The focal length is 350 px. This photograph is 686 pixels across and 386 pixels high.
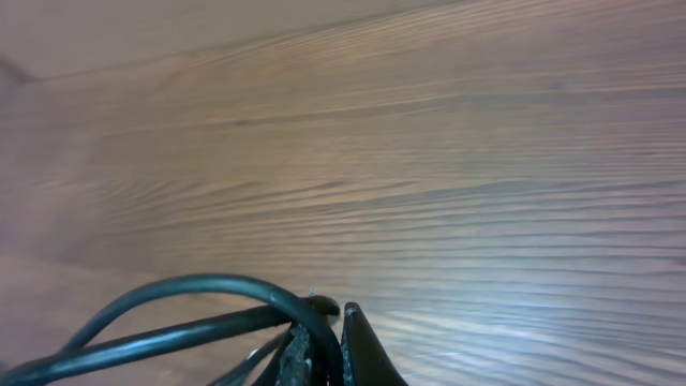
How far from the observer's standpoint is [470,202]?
0.977 feet

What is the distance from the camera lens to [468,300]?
26.2 centimetres

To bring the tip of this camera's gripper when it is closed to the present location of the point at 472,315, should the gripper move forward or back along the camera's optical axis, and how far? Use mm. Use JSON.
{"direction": "forward", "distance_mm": 162}

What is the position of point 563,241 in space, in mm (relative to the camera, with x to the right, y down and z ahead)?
(166, 38, 258)

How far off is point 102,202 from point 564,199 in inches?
21.59

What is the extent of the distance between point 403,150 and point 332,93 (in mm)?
129

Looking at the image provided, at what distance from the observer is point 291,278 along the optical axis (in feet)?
1.061

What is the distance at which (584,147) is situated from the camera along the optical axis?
28.5 centimetres

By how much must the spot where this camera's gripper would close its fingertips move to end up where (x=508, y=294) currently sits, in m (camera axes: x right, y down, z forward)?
(0.124, 0.041, 0.160)

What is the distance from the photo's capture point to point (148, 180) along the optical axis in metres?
0.466

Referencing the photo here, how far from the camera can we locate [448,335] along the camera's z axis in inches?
10.08

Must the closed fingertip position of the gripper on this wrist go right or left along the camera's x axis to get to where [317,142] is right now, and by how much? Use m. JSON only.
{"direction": "left", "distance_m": 0.025}

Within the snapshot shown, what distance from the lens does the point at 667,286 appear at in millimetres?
225

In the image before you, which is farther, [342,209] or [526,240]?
[342,209]

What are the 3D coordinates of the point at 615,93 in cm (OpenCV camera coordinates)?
(23.7, -8.4, 29.7)

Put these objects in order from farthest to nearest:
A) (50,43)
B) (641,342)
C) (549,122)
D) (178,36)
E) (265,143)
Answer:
1. (50,43)
2. (178,36)
3. (265,143)
4. (549,122)
5. (641,342)

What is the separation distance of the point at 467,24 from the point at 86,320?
1.796 feet

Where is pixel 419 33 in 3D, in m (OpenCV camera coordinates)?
(0.095, -0.189, 0.416)

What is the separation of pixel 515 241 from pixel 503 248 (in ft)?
0.034

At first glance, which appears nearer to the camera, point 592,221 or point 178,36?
point 592,221

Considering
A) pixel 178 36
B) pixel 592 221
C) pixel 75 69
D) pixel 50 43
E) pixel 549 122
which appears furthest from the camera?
pixel 75 69

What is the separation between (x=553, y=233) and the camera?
0.863 ft

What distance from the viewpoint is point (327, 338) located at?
2.83 inches

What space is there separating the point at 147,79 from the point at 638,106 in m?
0.676

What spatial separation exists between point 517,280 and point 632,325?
0.070 meters

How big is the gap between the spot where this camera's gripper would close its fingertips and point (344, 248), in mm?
225

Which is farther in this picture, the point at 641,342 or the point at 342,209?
the point at 342,209
